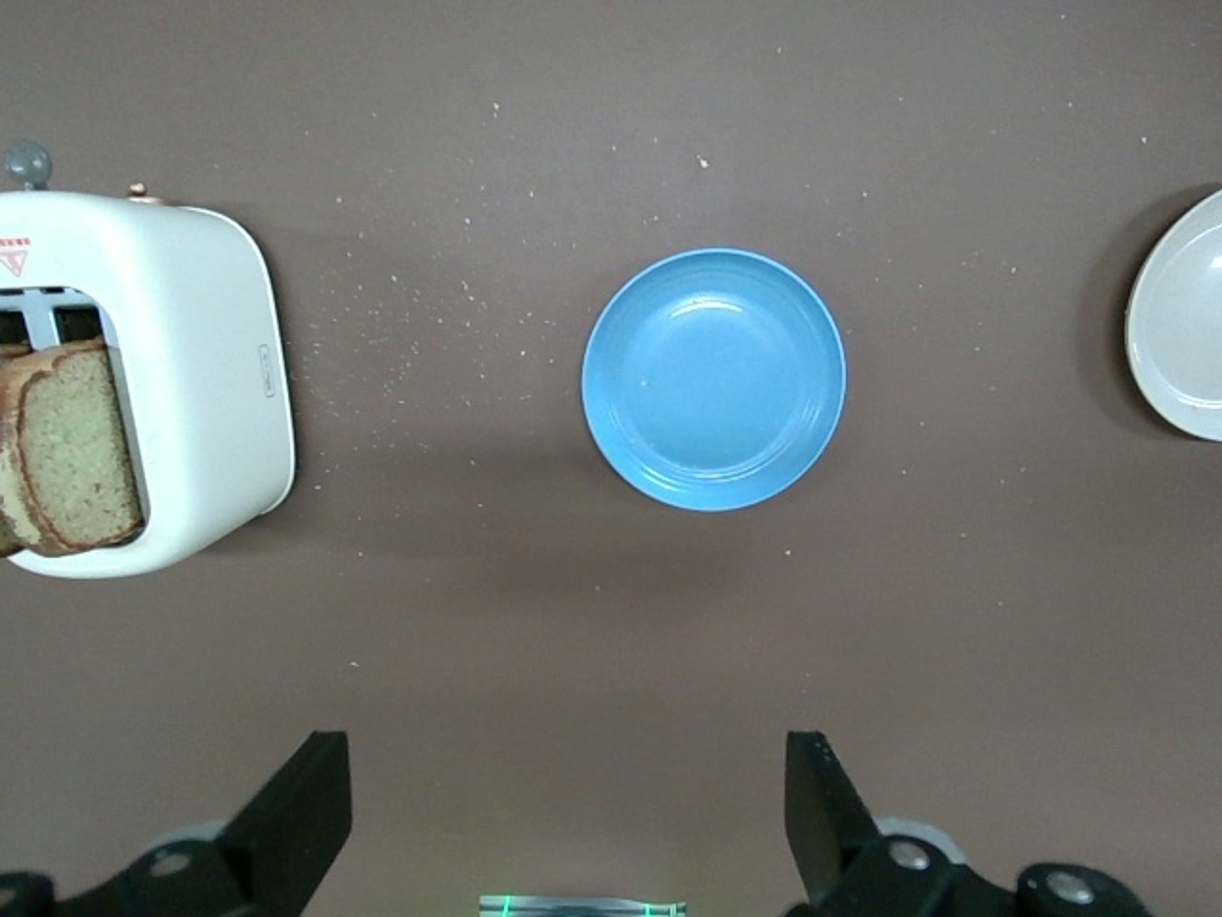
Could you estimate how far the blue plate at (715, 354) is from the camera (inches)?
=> Somewhere near 22 in.
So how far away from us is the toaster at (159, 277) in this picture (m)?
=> 0.42 m, roughly.
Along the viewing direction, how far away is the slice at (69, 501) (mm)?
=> Approximately 381 mm.
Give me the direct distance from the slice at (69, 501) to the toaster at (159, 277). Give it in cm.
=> It comes to 13 cm.
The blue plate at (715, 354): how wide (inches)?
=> 8 in
